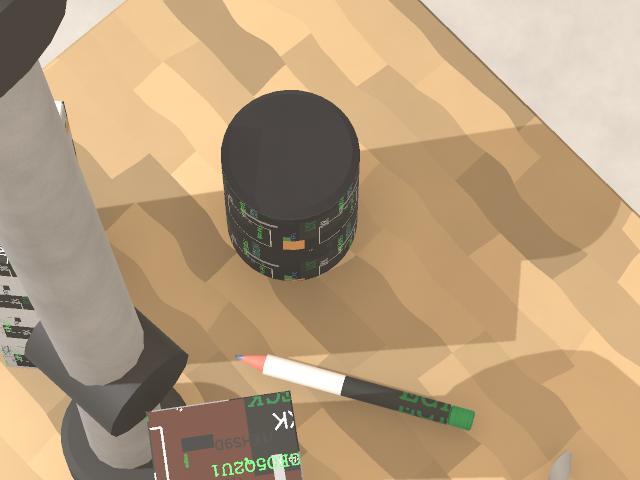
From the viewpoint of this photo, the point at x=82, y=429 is 1.41 meters away.
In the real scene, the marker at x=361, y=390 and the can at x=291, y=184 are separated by 0.14 meters, point to point.
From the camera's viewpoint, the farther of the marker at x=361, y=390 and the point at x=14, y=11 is the marker at x=361, y=390.
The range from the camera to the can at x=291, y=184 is 1.37 meters.
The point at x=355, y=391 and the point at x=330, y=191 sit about 0.13 meters from each other.
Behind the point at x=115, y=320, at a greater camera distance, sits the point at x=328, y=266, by 0.30 meters.
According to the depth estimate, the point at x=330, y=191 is 1.37 meters from the camera.
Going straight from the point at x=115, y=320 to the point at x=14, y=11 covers 0.37 meters.
